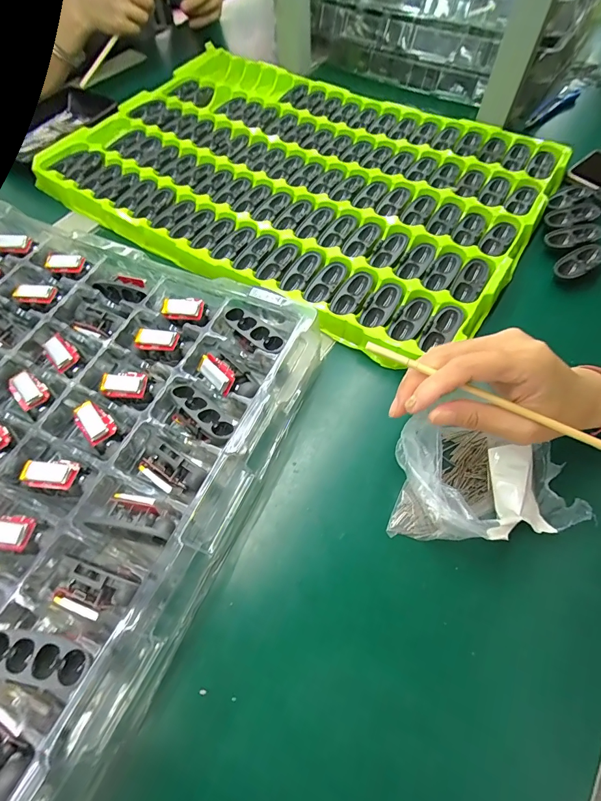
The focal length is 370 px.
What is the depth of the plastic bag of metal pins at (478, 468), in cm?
28.8
